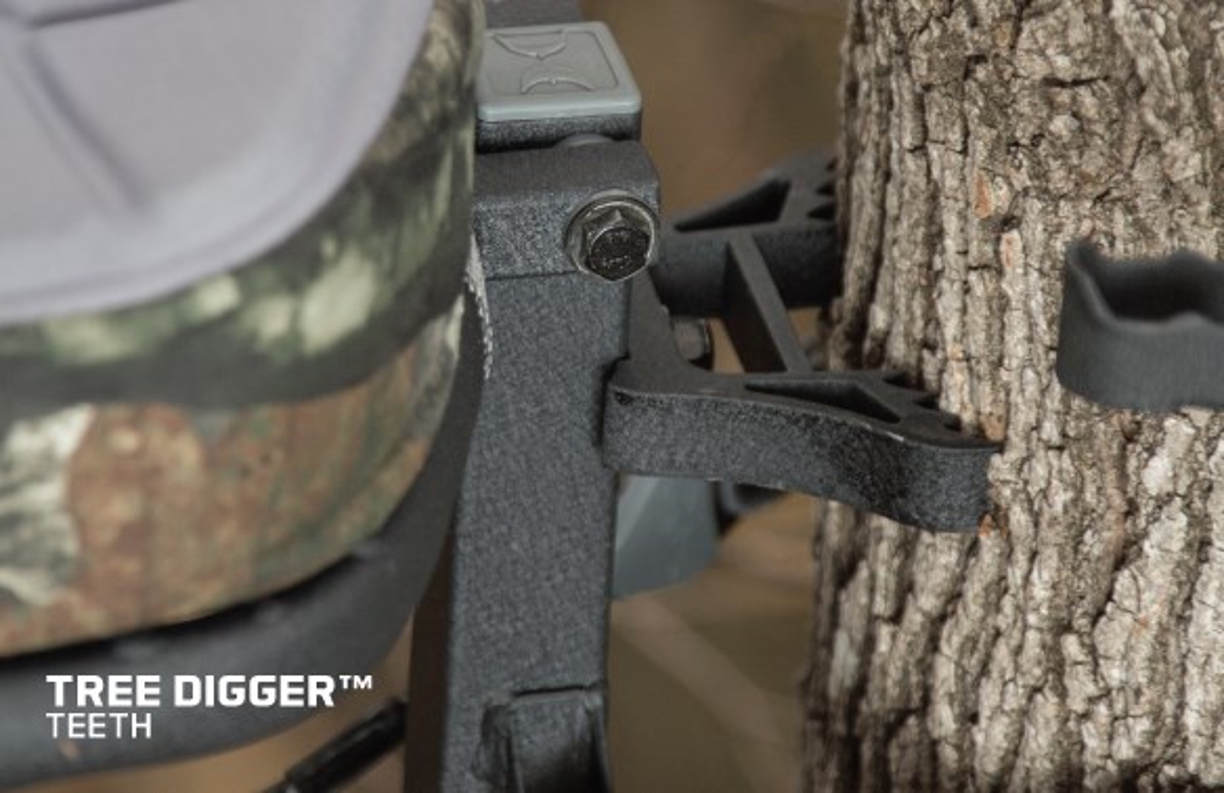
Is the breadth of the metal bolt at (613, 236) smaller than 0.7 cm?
no
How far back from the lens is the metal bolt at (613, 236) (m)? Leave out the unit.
0.540
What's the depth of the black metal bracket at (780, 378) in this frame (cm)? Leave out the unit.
57.7
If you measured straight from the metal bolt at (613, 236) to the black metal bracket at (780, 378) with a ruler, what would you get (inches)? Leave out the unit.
2.2
